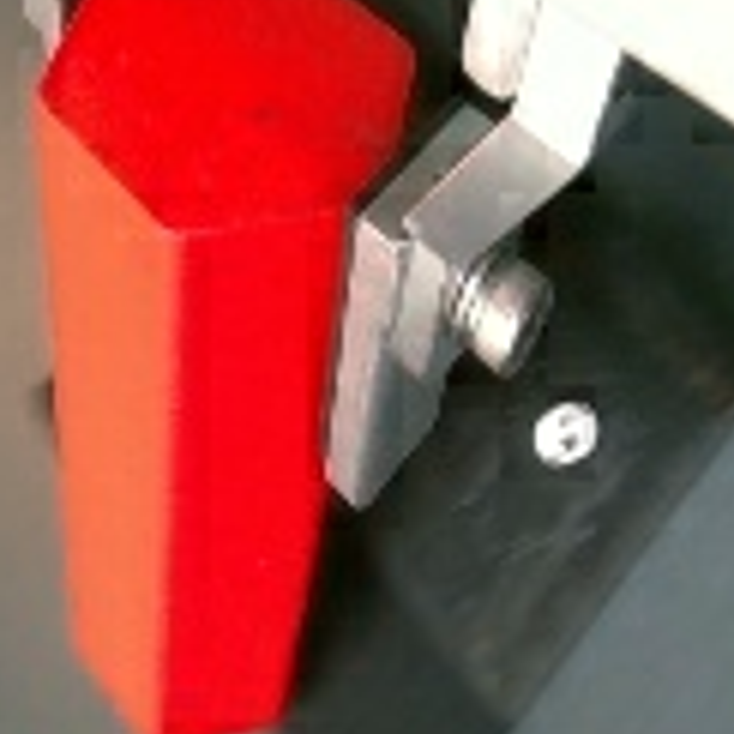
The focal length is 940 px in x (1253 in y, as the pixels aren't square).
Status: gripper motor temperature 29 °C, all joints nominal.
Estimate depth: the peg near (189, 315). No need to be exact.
12 cm
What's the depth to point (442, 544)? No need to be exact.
22 cm
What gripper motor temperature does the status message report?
29 °C
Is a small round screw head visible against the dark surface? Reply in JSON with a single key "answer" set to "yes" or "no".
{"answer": "yes"}
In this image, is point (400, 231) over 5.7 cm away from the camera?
yes
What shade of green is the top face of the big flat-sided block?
The top face of the block isn't green; it is red.
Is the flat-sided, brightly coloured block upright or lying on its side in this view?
Upright
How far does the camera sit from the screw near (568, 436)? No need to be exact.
20 cm
